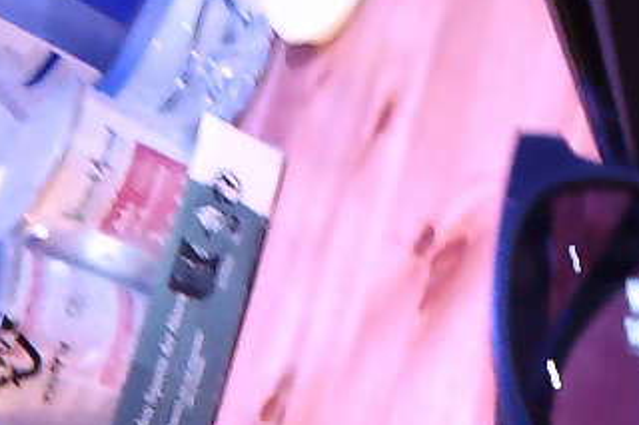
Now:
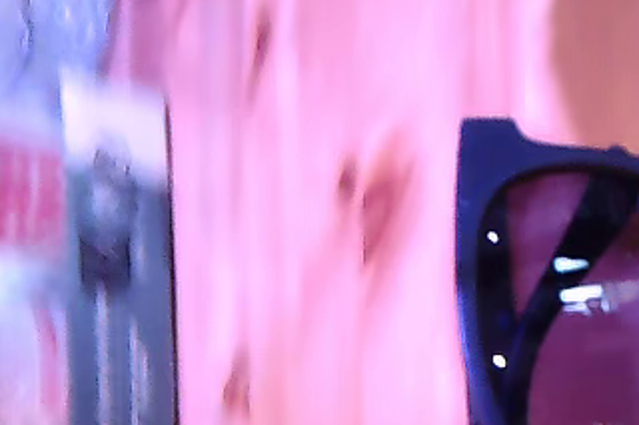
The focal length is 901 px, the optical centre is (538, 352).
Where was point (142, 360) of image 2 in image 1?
[199, 363]
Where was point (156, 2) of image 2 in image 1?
[302, 72]
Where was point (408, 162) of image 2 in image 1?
[482, 230]
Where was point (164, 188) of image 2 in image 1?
[263, 224]
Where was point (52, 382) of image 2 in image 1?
[117, 360]
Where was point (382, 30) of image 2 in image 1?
[487, 123]
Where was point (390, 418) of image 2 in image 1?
out of view
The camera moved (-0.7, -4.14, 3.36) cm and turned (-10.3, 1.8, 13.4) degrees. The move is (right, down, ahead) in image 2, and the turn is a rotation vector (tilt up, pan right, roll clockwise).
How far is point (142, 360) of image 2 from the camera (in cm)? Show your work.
Match in image 1: (199, 363)
Lens distortion: small
Corrected for the turn = (199, 363) rotated by (10.3, -1.8, -13.4) degrees = (157, 284)
Parallax in y = 284 - 360 = -76 px
Pixels from centre = 284 - 352 = -68 px
Depth = (focal length * move down - pixels from centre * move ahead) / parallax = (901 * (-4.14) - (-68) * 3.36) / (-76) = (-3730.14 - (-228.48)) / (-76) = -3501.66 / (-76) = 46.1 cm
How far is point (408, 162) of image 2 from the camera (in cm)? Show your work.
Match in image 1: (482, 230)
Lens distortion: small
Corrected for the turn = (482, 230) rotated by (10.3, -1.8, -13.4) degrees = (403, 81)
Parallax in y = 81 - 162 = -81 px
Pixels from centre = 81 - 352 = -271 px
Depth = (focal length * move down - pixels from centre * move ahead) / parallax = (901 * (-4.14) - (-271) * 3.36) / (-81) = (-3730.14 - (-910.56)) / (-81) = -2819.58 / (-81) = 34.8 cm
